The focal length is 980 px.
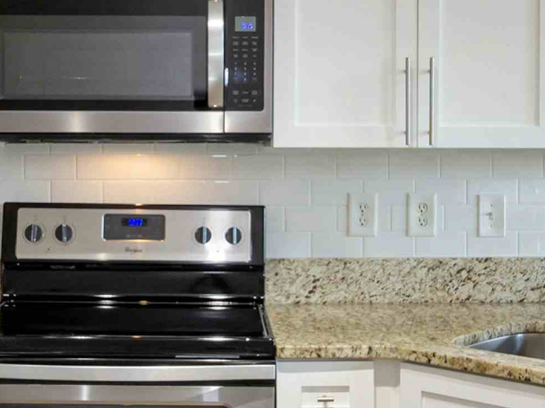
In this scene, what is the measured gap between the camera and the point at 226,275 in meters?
2.60

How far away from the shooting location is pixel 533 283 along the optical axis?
2.72 m

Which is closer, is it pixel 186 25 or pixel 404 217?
pixel 186 25

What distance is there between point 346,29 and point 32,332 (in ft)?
3.35

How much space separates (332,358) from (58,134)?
84cm

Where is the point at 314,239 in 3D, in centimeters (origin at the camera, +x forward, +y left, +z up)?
(269, -11, -10)

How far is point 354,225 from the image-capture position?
270 centimetres

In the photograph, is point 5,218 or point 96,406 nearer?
point 96,406

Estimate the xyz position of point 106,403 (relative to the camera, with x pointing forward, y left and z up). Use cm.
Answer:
(201, 35, -42)

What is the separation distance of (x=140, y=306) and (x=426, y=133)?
0.86m

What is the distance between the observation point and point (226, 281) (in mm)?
2599

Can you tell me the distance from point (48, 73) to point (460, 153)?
113 centimetres

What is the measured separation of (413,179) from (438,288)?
12.0 inches

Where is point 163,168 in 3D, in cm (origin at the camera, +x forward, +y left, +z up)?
(265, 30, 9)

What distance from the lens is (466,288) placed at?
2.72 metres

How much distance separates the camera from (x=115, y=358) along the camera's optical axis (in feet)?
6.55

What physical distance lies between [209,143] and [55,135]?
0.47 metres

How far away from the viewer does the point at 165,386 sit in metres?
2.01

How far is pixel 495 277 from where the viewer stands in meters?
2.72

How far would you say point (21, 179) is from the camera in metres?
2.63
